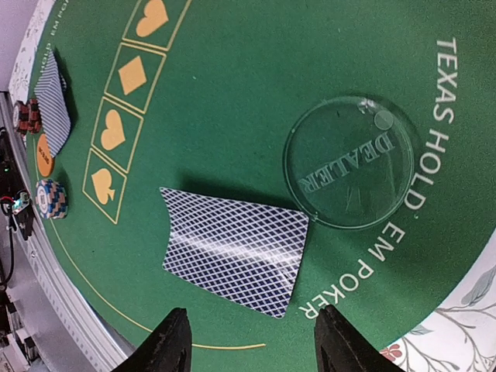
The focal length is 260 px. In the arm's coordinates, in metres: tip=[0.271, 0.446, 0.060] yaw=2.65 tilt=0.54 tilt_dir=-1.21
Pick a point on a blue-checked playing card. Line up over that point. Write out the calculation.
Blue-checked playing card: at (238, 249)
Spot straight below the gripper: (285, 277)
Gap right in the picture ≈ -0.025 m
Gap up in the picture ≈ 0.013 m
Picture right, in the arm's axes = (cos(yaw), sin(yaw)) = (cos(2.65), sin(2.65)) = (-0.882, 0.472)
Picture up, in the arm's axes = (-sin(yaw), cos(yaw)) = (-0.472, -0.882)
Move = gap right * picture right + gap up * picture up = -0.025 * (-0.882, 0.472) + 0.013 * (-0.472, -0.882) = (0.016, -0.023) m
Goal = tip + move = (0.271, 0.446) + (0.016, -0.023) = (0.287, 0.423) m
Distance to move = sqrt(0.016^2 + (-0.023)^2) = 0.028 m
Lined up to begin with (within 0.02 m)? 0.028 >= 0.02, so no
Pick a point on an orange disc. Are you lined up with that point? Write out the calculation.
Orange disc: at (45, 160)
Spot straight below the gripper: (285, 277)
Gap right in the picture ≈ -0.267 m
Gap up in the picture ≈ 0.070 m
Picture right, in the arm's axes = (cos(yaw), sin(yaw)) = (cos(2.65), sin(2.65)) = (-0.882, 0.472)
Picture up, in the arm's axes = (-sin(yaw), cos(yaw)) = (-0.472, -0.882)
Move = gap right * picture right + gap up * picture up = -0.267 * (-0.882, 0.472) + 0.070 * (-0.472, -0.882) = (0.202, -0.188) m
Goal = tip + move = (0.271, 0.446) + (0.202, -0.188) = (0.473, 0.258) m
Distance to move = sqrt(0.202^2 + (-0.188)^2) = 0.276 m
Lined up (within 0.02 m)? 0.276 >= 0.02, so no
